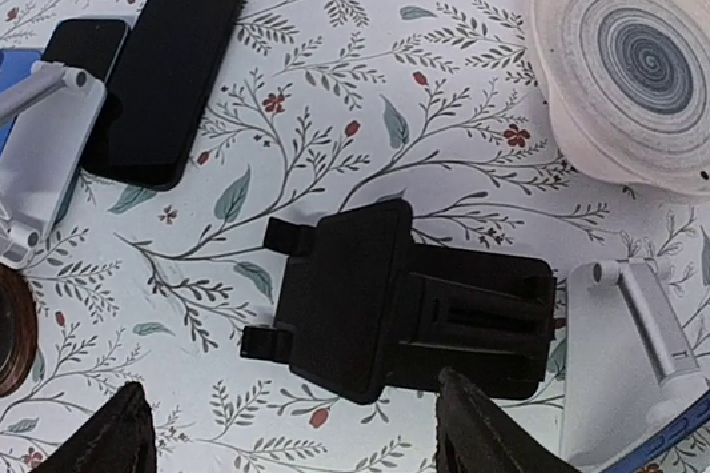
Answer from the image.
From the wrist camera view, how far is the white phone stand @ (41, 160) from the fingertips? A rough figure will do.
About 23 centimeters.
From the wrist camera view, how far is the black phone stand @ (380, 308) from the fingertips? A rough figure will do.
About 5 centimeters.
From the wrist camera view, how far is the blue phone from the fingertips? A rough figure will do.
About 33 centimeters.
